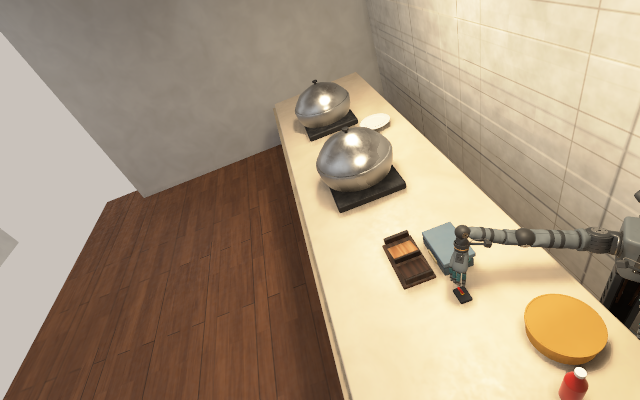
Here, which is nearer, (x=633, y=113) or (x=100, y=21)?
(x=633, y=113)

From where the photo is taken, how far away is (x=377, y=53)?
4.768m

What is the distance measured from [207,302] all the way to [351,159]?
218.0 cm

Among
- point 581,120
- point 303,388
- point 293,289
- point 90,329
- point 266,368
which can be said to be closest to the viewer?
point 581,120

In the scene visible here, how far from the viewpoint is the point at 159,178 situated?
5302mm

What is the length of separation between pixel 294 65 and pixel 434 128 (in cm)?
222.6

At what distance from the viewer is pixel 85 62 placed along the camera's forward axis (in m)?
4.168

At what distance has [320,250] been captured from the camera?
2085 millimetres

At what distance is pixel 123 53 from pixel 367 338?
4.571 m

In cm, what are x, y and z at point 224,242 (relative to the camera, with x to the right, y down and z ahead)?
(-114.8, 51.1, 393.6)

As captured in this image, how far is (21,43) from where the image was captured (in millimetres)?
3924

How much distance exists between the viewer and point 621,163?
163.1 cm

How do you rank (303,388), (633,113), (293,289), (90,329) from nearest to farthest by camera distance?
(633,113) → (303,388) → (293,289) → (90,329)

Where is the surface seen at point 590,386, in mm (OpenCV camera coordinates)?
(980, 676, 1187)

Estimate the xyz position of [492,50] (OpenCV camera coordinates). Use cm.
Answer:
(119.1, -103.2, 226.0)

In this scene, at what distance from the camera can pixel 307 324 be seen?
9.118ft

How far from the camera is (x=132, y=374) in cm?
294.5

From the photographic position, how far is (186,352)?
115.85 inches

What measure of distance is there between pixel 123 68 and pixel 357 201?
390.4 centimetres

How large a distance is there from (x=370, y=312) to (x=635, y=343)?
1030mm

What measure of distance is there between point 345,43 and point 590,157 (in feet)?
12.061

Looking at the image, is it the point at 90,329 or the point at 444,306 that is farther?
the point at 90,329

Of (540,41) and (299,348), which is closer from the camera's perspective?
(540,41)
